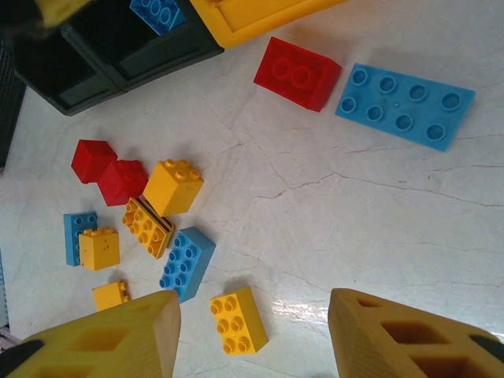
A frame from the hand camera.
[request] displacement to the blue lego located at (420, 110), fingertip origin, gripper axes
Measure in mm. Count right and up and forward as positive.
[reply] (88, 39, 95)
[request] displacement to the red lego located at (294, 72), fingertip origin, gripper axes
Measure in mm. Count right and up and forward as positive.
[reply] (28, 52, 144)
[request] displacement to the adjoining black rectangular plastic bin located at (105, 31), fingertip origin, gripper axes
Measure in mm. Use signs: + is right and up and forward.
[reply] (-128, 78, 234)
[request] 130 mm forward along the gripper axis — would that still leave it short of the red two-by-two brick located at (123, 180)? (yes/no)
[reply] Yes
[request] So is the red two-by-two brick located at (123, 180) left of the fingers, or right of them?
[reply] left
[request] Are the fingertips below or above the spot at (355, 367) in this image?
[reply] Above
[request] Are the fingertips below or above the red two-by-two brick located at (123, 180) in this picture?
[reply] Below
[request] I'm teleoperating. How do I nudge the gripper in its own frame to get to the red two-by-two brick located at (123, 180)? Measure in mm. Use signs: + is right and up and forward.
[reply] (-125, -53, 207)
